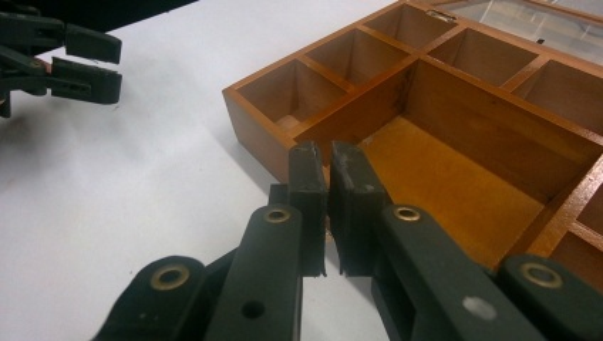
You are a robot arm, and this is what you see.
The spot at <225, 144> or the spot at <344, 97>: which one is nearer the camera?
spot at <344, 97>
What's the z-distance of the spot at <531, 154> from the camera? (Unit: centimeters) Digits only.
19.5
From where the camera sits, does the spot at <602, 134> lie nearer than the spot at <164, 60>? True or false?
True.
Let me know the depth of the spot at <583, 222>. (Unit: centimeters) Digits only.
18.9
what is distance of the spot at <415, 193> to the camera
(Unit: centimeters) Digits only.
20.8
